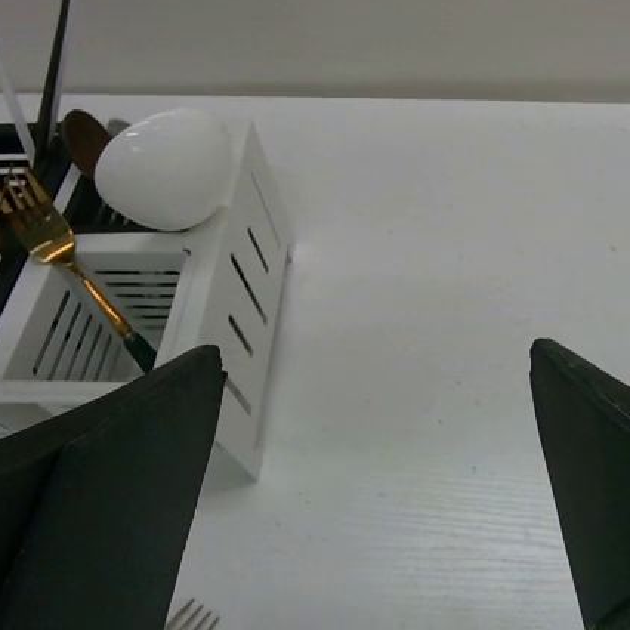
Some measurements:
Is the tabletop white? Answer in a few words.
Yes, it is white.
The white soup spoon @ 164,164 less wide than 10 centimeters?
Yes.
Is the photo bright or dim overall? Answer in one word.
Dim
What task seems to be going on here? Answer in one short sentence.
The gripper seems to be sorting utensils into a holder.
